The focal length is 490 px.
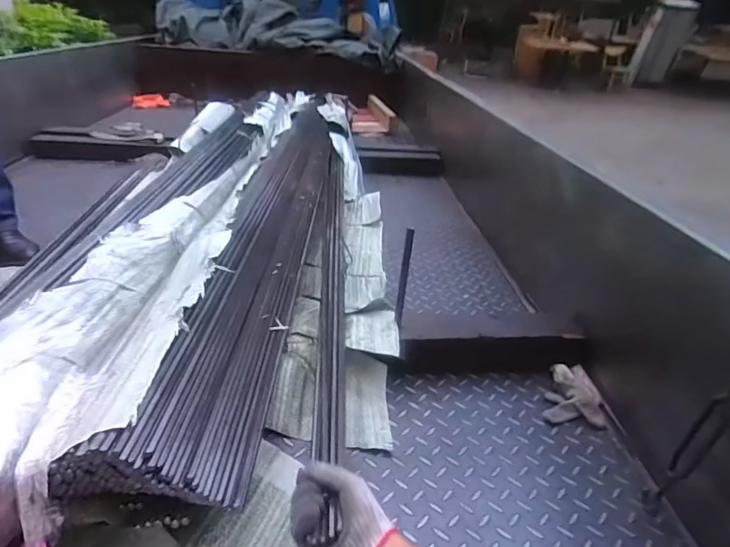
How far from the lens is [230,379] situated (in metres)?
0.753

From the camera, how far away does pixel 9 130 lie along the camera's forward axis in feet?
7.101

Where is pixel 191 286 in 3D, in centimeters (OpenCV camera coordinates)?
(-29.3, 2.2, 83.5)

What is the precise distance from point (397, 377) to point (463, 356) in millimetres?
140

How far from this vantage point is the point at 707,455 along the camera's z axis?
65.6cm

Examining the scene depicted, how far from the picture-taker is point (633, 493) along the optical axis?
787mm

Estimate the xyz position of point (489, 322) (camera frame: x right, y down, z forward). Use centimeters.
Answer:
(26.8, 10.5, 106.5)

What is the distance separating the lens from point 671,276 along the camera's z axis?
0.849 meters

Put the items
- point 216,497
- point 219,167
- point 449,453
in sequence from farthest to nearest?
point 219,167 > point 449,453 > point 216,497

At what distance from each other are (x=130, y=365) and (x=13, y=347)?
0.154 m

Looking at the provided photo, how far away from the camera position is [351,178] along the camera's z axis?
1865 millimetres

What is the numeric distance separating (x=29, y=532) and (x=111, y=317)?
13.32 inches

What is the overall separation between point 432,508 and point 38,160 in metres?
1.949

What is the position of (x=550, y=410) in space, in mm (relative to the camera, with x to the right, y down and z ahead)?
(350, 258, 928)

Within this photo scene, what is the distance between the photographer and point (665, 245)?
2.732 feet

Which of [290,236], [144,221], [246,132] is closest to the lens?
[144,221]

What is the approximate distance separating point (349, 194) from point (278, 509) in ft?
4.158

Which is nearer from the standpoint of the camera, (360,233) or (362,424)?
(362,424)

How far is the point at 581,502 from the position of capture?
77.0 cm

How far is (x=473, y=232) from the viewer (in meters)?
1.642

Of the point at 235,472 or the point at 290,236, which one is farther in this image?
the point at 290,236

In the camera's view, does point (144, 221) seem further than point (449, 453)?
Yes

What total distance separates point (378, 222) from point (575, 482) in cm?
102.9
